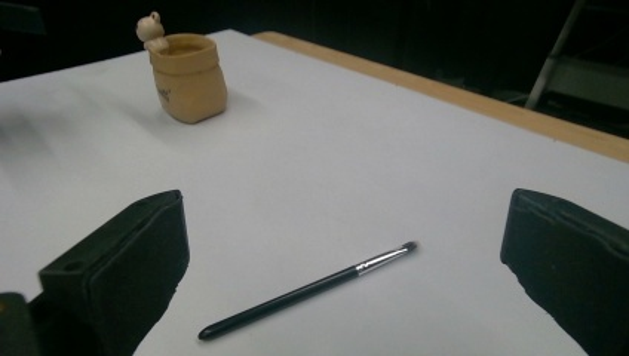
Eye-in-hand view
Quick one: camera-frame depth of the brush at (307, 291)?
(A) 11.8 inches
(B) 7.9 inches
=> B
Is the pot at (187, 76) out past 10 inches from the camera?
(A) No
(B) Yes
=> B
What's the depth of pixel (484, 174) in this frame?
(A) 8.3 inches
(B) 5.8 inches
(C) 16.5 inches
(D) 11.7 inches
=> D
